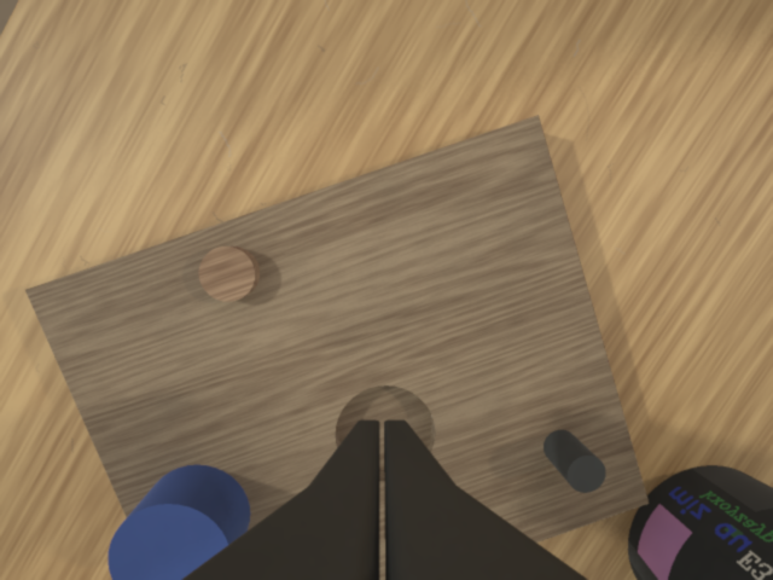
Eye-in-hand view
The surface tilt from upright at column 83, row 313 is 90°.
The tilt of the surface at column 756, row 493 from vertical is 4°.
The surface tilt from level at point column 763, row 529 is 87°.
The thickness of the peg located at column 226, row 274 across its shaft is 0.8 inches.
